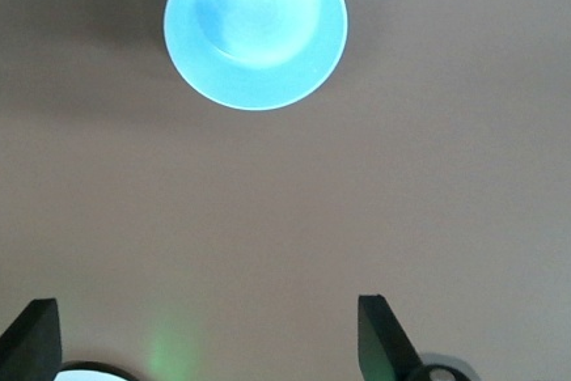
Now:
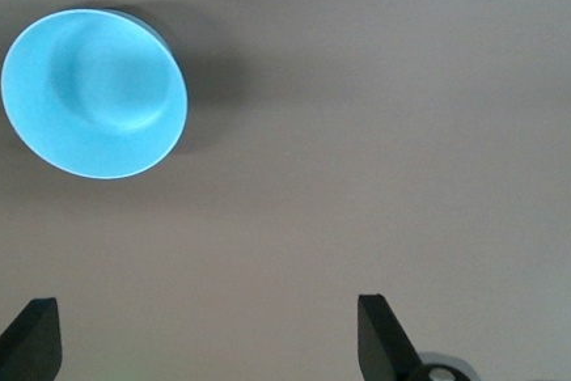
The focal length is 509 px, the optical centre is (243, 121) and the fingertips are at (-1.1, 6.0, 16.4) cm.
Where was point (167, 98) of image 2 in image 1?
[308, 38]
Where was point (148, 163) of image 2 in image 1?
[289, 98]
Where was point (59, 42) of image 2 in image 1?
out of view
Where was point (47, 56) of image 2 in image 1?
out of view
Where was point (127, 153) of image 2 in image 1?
[264, 87]
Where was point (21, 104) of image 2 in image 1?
[174, 25]
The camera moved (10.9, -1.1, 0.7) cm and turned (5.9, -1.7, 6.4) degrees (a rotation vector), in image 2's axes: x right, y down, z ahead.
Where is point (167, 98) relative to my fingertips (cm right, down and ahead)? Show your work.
Same point in image 1: (308, 38)
Lens distortion: small
With the camera's turn undone = (308, 38) rotated by (-5.9, 1.7, -6.4) degrees = (316, 83)
Shift in x = 316 − 167 = 149 px
Pixels from centre = 316 − 243 = 73 px
Depth = (focal length × move right − pixels from centre × move ahead) ÷ shift = (509 × 10.9 − 73 × 0.7) ÷ 149 = (5548.1 − 51.1) ÷ 149 = 5497 ÷ 149 = 36.9 cm
Right of the camera = (x − centre x) × depth ÷ focal length = (167 − 243) × 36.9 ÷ 509 = -5.5 cm
Down from the camera = (y − centre y) × depth ÷ focal length = (98 − 121) × 36.9 ÷ 509 = -1.7 cm
Offset = (right, down, depth) − fingertips = (-5.5, -1.7, 36.9) − (-1.1, 6.0, 16.4) = (-4.4, -7.7, 20.5) cm
Between the fingers? no
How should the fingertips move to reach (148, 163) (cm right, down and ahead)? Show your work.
Same point in image 1: (289, 98)
Lens distortion: small
With the camera's turn undone = (289, 98) rotated by (-5.9, 1.7, -6.4) degrees = (304, 145)
Shift in x = 304 − 148 = 156 px
Pixels from centre = 304 − 243 = 61 px
Depth = (focal length × move right − pixels from centre × move ahead) ÷ shift = (509 × 10.9 − 61 × 0.7) ÷ 156 = (5548.1 − 42.7) ÷ 156 = 5505.4 ÷ 156 = 35.3 cm
Right of the camera = (x − centre x) × depth ÷ focal length = (148 − 243) × 35.3 ÷ 509 = -6.6 cm
Down from the camera = (y − centre y) × depth ÷ focal length = (163 − 121) × 35.3 ÷ 509 = 2.9 cm
Offset = (right, down, depth) − fingertips = (-6.6, 2.9, 35.3) − (-1.1, 6.0, 16.4) = (-5.5, -3.1, 18.9) cm
Between the fingers? no
